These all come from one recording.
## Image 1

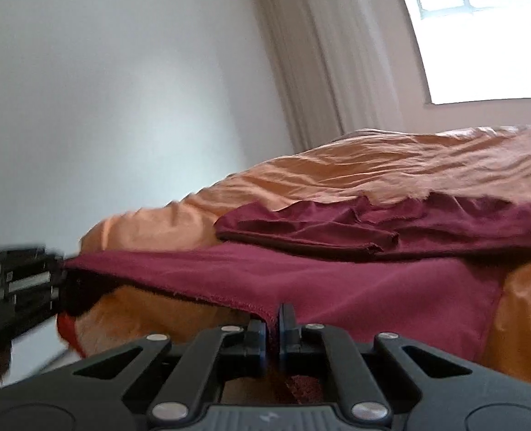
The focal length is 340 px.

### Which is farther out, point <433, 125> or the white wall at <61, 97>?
point <433, 125>

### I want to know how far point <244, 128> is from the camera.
2.84 meters

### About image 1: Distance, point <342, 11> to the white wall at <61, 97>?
2.39 meters

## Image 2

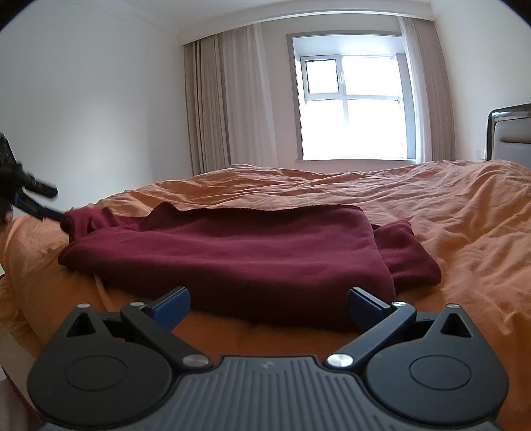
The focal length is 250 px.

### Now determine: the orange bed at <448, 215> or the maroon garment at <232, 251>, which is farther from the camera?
the orange bed

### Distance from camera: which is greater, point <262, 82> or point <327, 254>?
point <262, 82>

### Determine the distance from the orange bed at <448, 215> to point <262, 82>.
2.80 meters

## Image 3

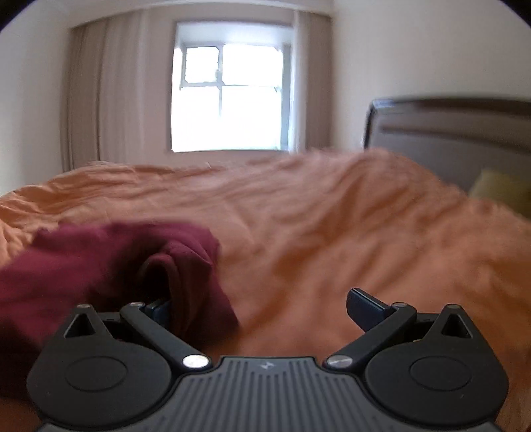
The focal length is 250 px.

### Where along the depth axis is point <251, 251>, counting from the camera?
0.30 meters

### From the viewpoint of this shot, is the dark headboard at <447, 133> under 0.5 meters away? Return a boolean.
false

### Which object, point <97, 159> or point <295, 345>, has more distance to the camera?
point <97, 159>

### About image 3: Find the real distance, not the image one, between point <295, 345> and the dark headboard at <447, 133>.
1.38 meters

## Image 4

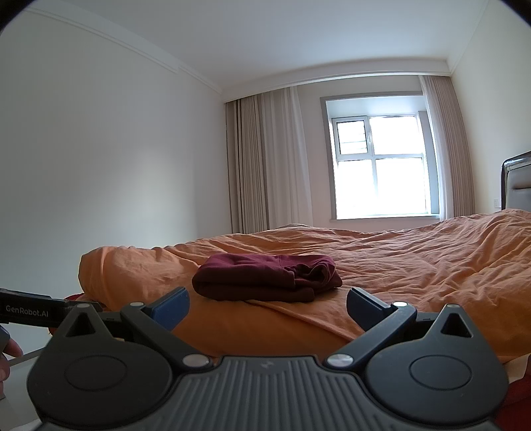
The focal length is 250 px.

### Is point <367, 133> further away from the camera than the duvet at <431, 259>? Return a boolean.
true

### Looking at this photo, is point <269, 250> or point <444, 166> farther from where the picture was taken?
point <444, 166>

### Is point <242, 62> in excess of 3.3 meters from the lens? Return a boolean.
false

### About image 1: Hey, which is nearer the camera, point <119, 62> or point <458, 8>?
point <119, 62>

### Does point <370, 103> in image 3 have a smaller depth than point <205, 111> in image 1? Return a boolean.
true

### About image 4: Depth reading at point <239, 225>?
3.41 meters

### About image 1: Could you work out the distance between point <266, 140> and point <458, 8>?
2.43 meters

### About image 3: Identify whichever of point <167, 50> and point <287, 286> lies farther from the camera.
point <167, 50>

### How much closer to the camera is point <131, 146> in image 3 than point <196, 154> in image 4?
0.40 meters

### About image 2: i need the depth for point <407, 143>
2.74 meters

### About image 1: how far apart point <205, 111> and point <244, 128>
0.45 meters

